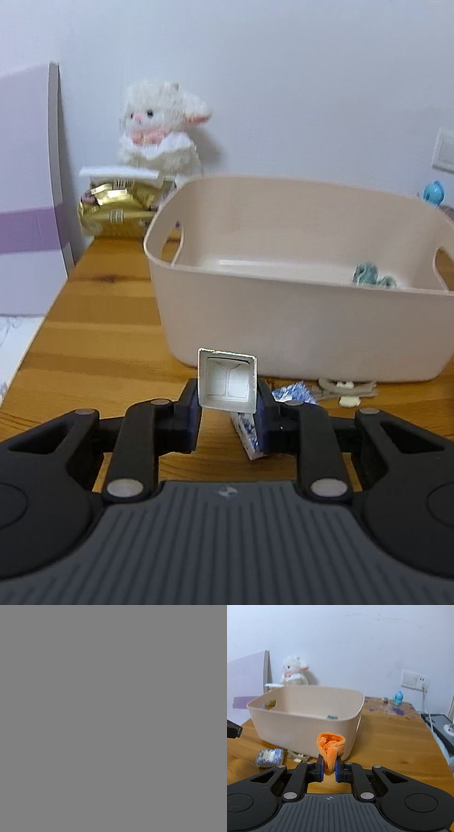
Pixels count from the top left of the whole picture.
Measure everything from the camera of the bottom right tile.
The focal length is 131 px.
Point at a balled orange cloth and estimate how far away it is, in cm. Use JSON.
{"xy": [331, 747], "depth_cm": 12.8}
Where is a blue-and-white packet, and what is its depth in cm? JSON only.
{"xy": [270, 758], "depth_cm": 26.9}
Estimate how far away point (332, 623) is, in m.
0.511
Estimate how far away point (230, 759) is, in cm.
28.1
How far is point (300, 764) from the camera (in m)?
0.093
